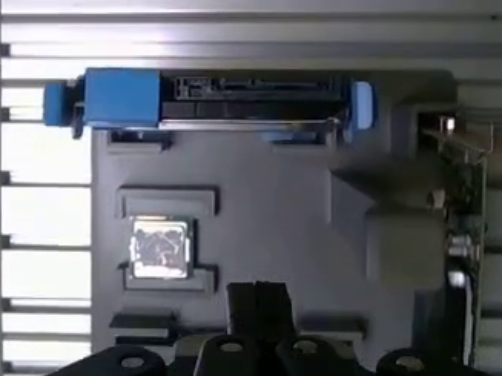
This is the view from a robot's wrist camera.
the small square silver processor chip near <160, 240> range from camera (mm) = 352
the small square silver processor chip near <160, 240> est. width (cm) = 4
